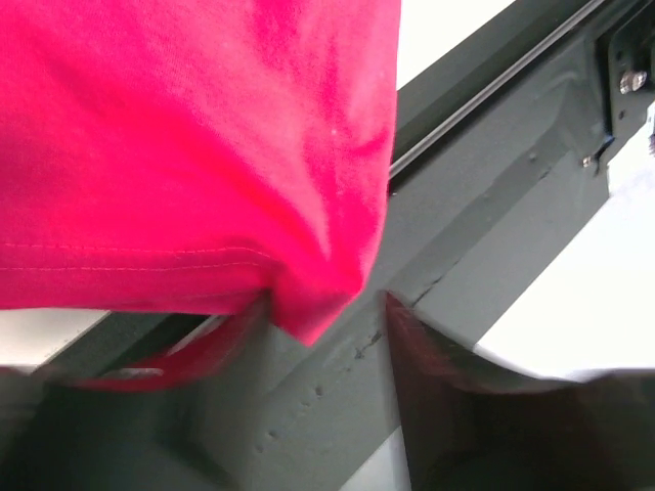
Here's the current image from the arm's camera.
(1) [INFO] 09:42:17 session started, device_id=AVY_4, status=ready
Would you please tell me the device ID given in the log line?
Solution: The device ID is AVY_4.
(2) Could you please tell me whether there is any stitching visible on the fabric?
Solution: Yes, there is stitching visible along the fabric's hem.
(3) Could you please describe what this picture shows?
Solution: A bright pinkish-red piece of fabric with a stitched hem is seen close up by a gripper's blurry dark fingers, with a dark grey and black structure running diagonally behind it against a white background.
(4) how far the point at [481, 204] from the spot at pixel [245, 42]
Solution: 0.154 meters
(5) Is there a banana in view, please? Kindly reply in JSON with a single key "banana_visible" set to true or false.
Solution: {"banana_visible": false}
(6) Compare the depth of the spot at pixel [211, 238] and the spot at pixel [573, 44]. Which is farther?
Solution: The spot at pixel [573, 44]
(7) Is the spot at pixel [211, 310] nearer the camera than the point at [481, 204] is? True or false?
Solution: True
